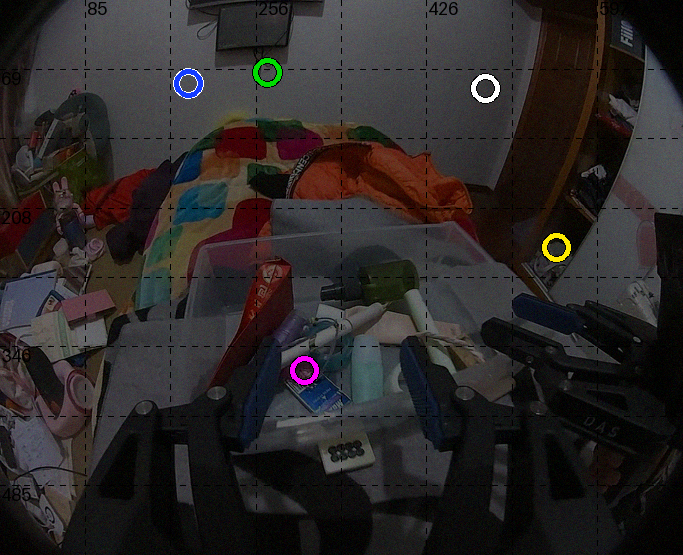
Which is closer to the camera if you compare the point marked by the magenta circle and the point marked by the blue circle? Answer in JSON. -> {"value": "point marked by the magenta circle"}
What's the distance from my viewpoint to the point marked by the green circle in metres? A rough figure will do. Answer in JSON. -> {"value_m": 1.12}
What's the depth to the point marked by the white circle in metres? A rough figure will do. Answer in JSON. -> {"value_m": 1.41}
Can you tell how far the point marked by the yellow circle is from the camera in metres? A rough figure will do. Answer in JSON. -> {"value_m": 1.18}
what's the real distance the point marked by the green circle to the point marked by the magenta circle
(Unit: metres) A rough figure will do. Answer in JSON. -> {"value_m": 1.60}
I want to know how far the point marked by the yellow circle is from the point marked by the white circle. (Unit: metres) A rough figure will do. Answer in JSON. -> {"value_m": 1.31}
